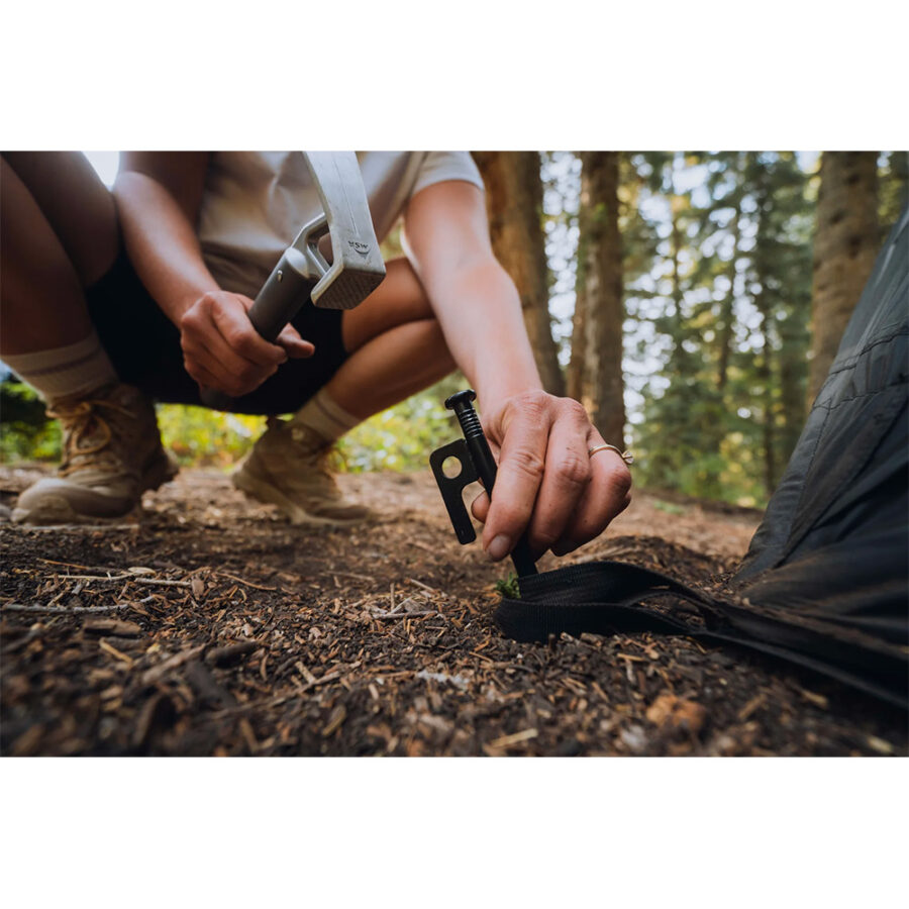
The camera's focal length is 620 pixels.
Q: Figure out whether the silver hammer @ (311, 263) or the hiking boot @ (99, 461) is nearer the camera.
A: The silver hammer
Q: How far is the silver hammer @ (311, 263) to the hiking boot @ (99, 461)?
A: Approx. 40.9 cm
